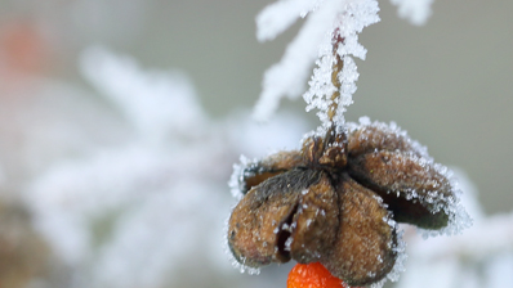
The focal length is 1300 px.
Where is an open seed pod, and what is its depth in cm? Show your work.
Location: (342, 203)
Endpoints: (228, 229), (450, 180)
Size in pixels = sqrt((450 - 228)**2 + (229 - 180)**2) = 227 px
Actual size ~ 1.4 cm
Distance = focal length * actual size / size in pixels = 1300 * 1.4 / 227 = 8.0 cm
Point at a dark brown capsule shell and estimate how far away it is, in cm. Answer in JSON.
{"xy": [362, 237], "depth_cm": 8.1}
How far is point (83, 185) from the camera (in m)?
0.105
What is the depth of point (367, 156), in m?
0.083
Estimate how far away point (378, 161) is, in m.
0.083
